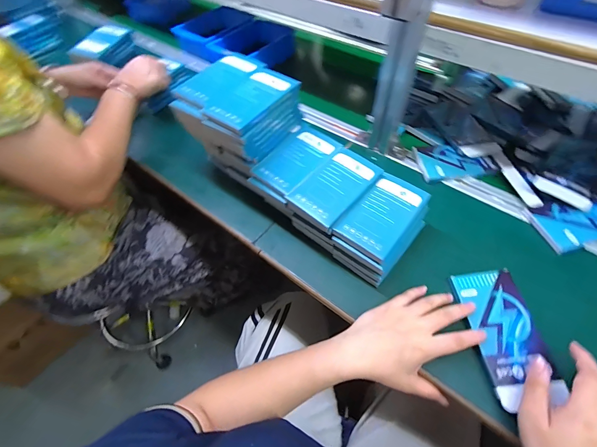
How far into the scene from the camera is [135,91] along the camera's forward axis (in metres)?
0.550

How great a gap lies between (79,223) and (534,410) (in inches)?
28.38

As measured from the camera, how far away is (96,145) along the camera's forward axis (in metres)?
0.472

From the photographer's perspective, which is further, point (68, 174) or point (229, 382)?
point (68, 174)

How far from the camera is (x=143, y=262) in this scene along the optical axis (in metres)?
0.638

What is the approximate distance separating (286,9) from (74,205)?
0.958 metres

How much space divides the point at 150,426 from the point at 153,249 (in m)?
0.413

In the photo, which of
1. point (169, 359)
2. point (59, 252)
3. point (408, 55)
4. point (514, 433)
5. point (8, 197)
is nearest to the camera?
point (514, 433)

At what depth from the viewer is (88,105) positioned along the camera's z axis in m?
0.653

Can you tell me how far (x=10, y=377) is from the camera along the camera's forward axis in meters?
0.951

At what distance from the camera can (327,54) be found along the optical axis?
1175 millimetres

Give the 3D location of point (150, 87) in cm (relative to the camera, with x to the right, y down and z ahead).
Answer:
(-28.1, -26.0, 56.5)

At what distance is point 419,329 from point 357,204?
172 millimetres

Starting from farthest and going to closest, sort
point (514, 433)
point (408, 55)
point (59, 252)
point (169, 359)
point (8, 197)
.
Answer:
point (169, 359), point (59, 252), point (8, 197), point (408, 55), point (514, 433)

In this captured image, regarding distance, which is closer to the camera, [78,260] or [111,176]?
[111,176]

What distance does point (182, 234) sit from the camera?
672 mm

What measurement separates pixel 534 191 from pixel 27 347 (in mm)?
1343

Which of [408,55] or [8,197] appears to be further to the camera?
[8,197]

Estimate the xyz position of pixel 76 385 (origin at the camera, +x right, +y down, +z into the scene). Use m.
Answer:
(-0.722, 0.524, 1.012)

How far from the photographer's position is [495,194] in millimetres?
506

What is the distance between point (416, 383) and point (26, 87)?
593mm

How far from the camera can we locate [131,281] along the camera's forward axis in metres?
0.633

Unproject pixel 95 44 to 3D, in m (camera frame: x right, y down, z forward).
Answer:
(-0.481, -0.426, 0.696)
